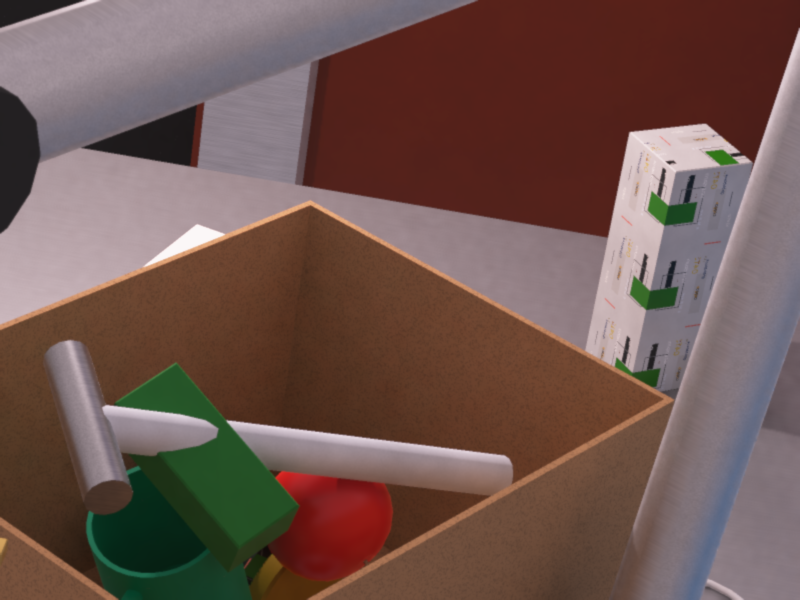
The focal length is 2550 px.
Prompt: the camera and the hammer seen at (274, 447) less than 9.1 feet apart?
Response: yep

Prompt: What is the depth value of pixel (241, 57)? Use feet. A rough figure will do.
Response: Somewhere near 3 feet.

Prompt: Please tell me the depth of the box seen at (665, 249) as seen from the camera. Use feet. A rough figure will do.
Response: Approximately 6 feet.

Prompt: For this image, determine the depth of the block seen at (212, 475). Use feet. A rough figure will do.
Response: Looks like 5 feet.

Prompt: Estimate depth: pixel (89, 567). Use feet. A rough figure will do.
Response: Looks like 5 feet.

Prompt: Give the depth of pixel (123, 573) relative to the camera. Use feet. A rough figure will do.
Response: 5 feet or so.

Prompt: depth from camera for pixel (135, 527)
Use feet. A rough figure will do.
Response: It's about 5 feet away.

